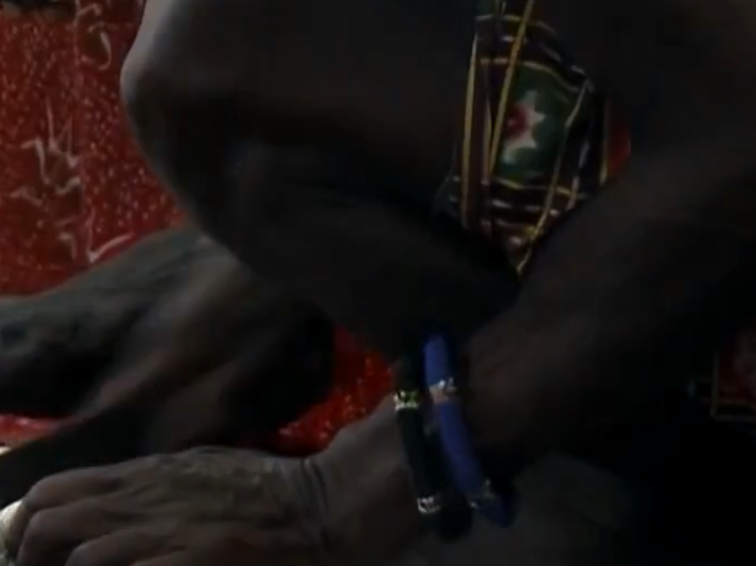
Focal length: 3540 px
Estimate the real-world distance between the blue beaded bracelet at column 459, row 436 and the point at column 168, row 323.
36 centimetres.
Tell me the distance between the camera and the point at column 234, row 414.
175 centimetres.
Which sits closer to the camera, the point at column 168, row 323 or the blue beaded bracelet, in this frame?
The blue beaded bracelet.
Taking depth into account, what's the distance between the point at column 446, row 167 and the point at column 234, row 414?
21 centimetres.
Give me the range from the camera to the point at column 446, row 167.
159 centimetres.
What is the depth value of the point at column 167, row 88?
157 centimetres.
